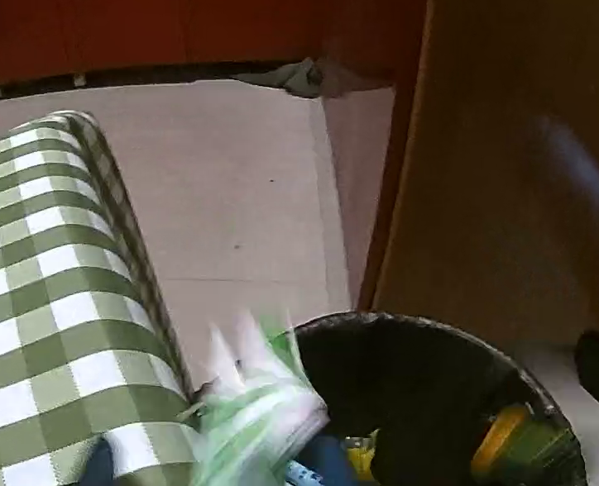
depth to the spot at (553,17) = 17 in
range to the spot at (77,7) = 54 in
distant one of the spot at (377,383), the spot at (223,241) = the spot at (223,241)
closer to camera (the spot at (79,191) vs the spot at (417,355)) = the spot at (79,191)
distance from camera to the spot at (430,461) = 12 in
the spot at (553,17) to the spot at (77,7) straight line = 56 in
